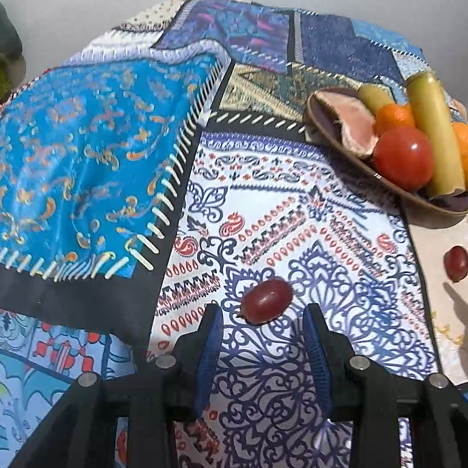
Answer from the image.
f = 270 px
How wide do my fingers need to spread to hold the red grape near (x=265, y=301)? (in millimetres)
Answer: 19 millimetres
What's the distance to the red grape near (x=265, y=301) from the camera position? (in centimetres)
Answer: 13.1 centimetres
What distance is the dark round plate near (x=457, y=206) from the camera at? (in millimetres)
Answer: 188 millimetres
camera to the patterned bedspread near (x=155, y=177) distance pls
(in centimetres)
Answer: 15.6 centimetres
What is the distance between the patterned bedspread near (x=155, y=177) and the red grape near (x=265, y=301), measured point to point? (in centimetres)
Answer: 10.1 centimetres
